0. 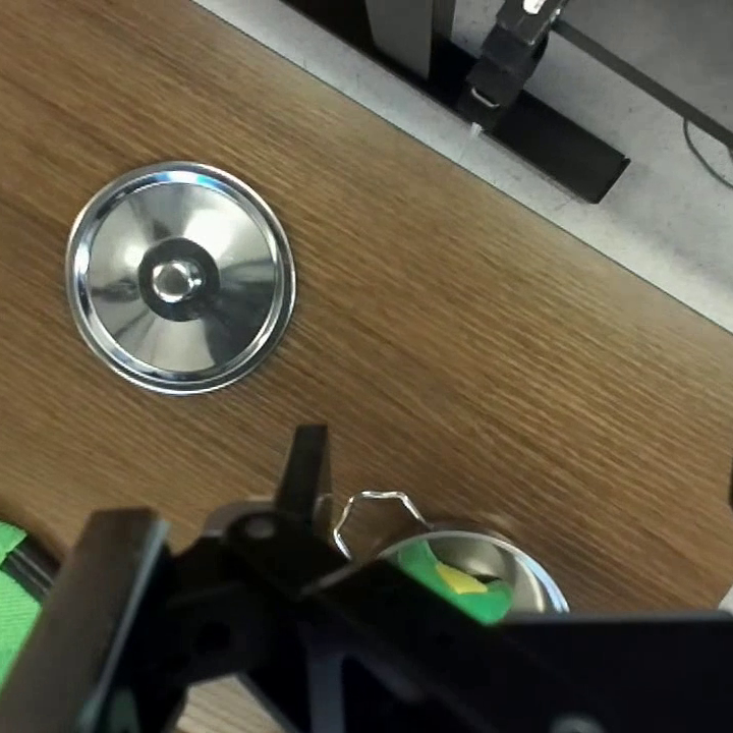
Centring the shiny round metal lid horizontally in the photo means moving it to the right.
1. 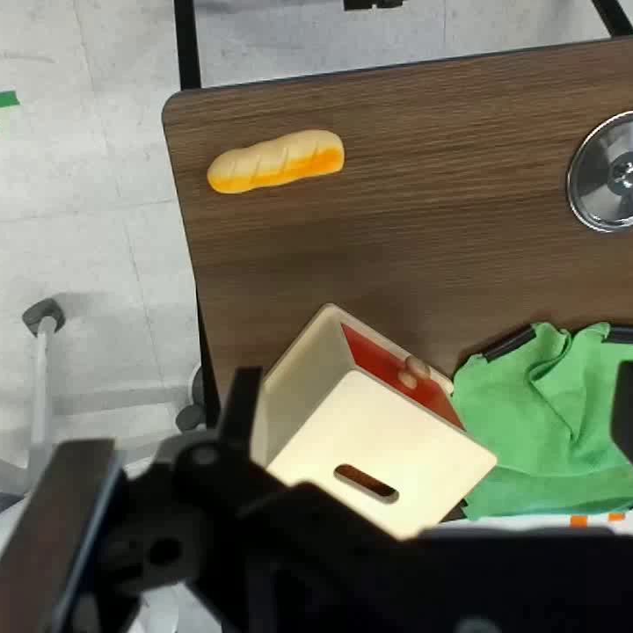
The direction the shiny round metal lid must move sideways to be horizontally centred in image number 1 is left.
